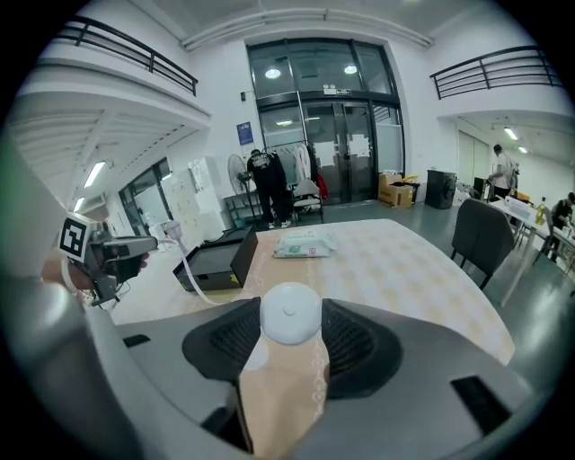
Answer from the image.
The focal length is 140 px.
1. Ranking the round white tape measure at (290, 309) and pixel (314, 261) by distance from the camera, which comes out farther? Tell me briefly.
Pixel (314, 261) is the farther one.
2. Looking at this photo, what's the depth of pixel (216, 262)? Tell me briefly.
About 0.35 m.
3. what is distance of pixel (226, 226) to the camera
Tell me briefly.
It's 2.82 m away.
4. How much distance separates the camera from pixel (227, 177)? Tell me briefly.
The camera is 2.74 m from pixel (227, 177).
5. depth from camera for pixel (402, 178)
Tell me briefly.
About 2.96 m.
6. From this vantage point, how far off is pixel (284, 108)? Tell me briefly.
About 2.37 m.
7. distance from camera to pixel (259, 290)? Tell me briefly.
0.32 m, roughly.
